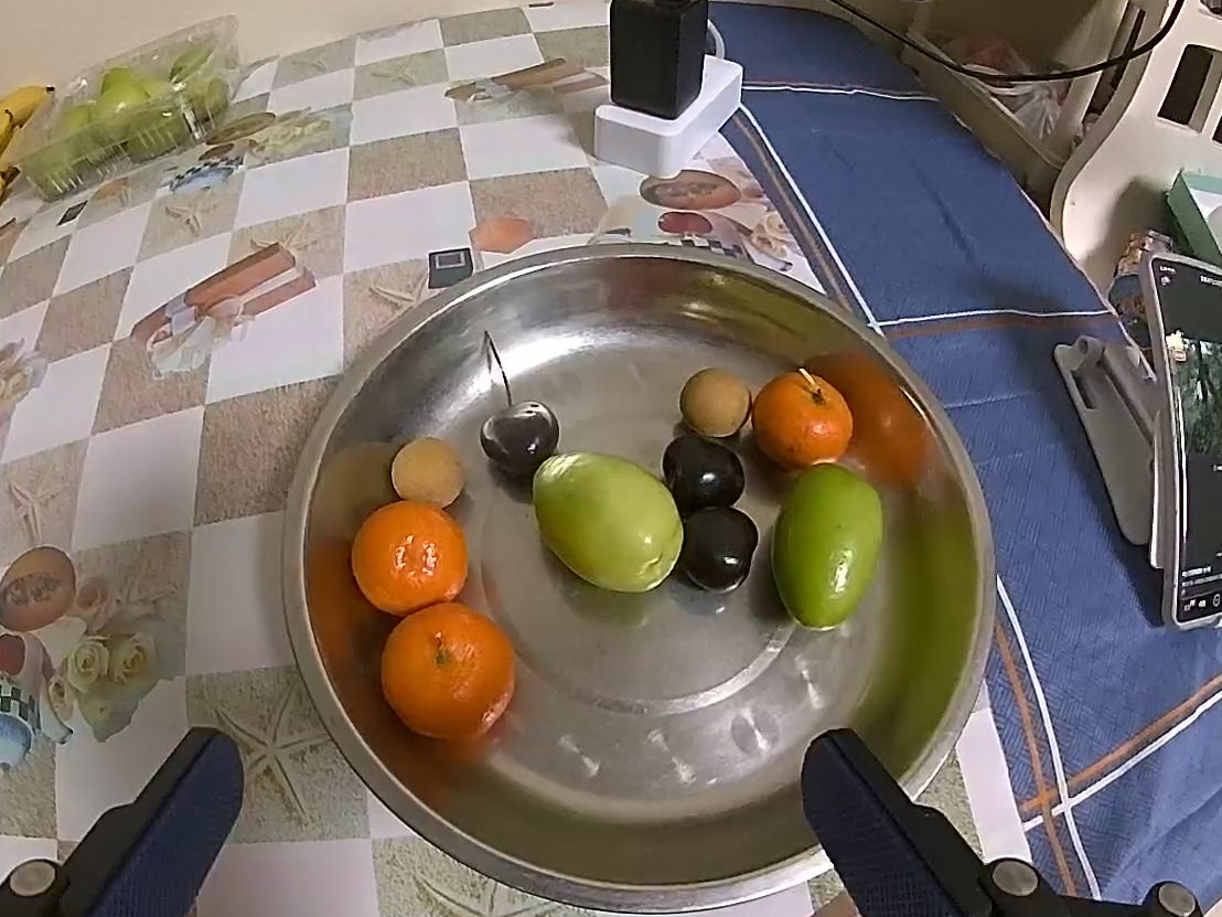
If a claw at its widest opening fit the steel bowl at 640,772 with no room to spare, could it pick up the green mango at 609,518?

yes

For the sentence 'the green mango is ___ than the steel bowl at 640,772', which word would give a wrong statement, bigger or smaller?

bigger

